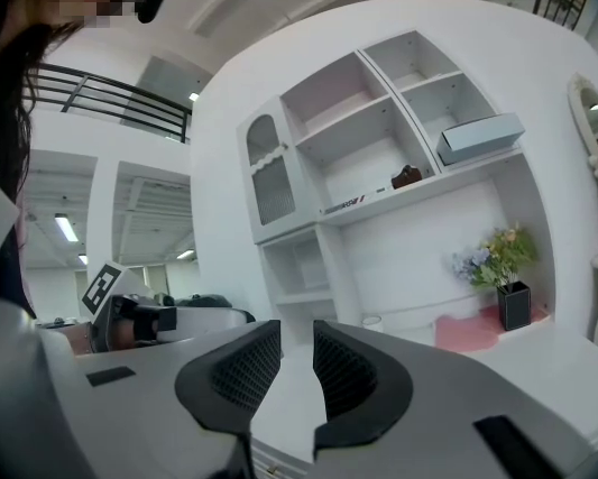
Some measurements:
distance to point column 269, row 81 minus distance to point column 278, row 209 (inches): 14.5
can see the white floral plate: Nope
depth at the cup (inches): 23.5
